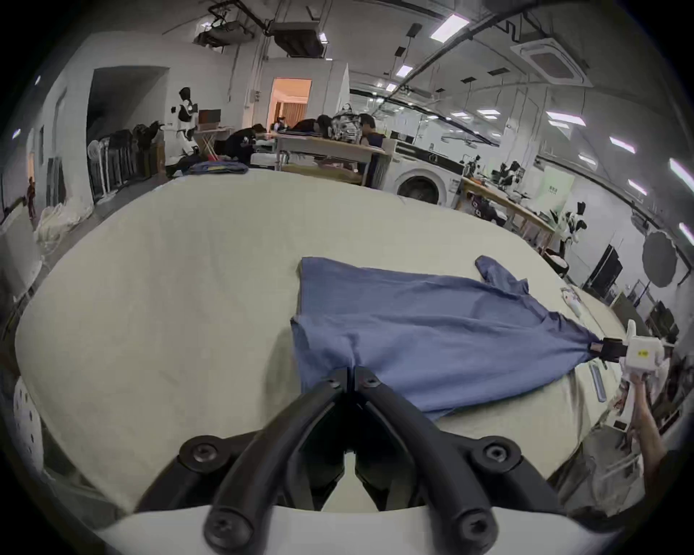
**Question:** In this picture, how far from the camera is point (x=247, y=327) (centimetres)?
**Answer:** About 25.5 cm.

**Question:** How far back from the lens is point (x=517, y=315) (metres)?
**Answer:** About 0.381 m.

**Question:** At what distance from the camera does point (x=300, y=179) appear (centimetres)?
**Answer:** About 83.2 cm.

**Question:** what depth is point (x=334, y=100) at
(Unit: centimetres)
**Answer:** About 433.9 cm.

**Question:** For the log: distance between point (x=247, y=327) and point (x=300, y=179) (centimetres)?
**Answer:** About 77.1 cm.

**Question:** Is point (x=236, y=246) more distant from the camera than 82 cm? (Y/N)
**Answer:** N.

